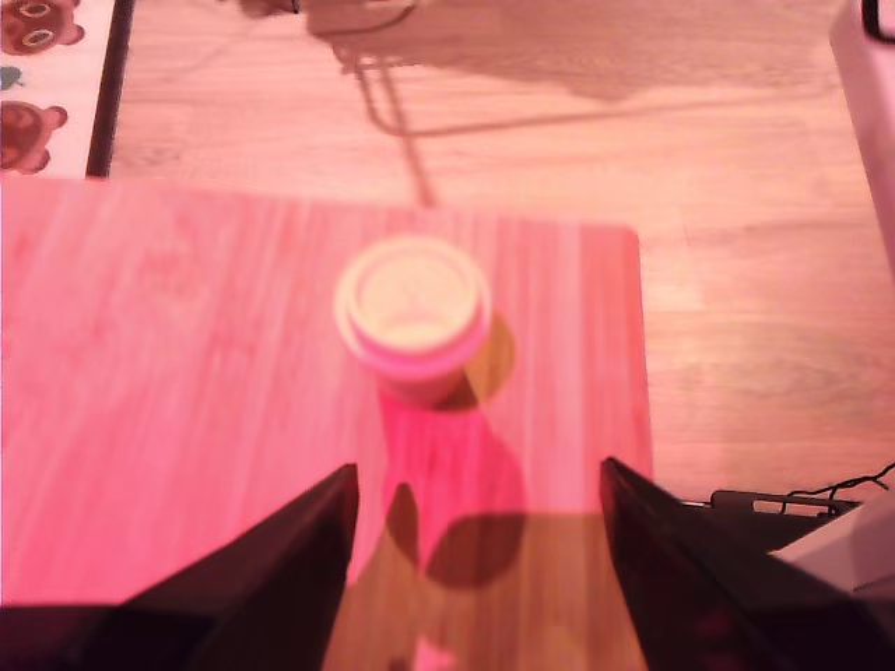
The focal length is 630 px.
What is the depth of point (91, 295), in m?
0.187
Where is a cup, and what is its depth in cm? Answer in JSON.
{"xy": [411, 306], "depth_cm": 14.2}
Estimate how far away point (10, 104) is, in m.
1.162
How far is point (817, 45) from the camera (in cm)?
136.7
